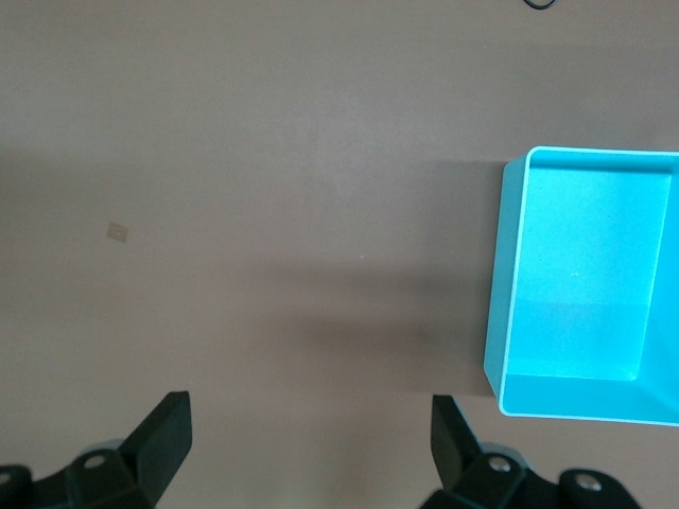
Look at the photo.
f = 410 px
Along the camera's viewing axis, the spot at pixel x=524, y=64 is 52.6 cm out.
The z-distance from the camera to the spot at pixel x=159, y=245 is 58.5 cm.
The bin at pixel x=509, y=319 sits 48.1 cm from the camera.
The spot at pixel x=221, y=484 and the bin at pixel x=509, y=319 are 50.6 cm apart.
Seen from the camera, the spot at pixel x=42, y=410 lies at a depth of 63.4 cm.
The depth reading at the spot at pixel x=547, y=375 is 58.8 cm.
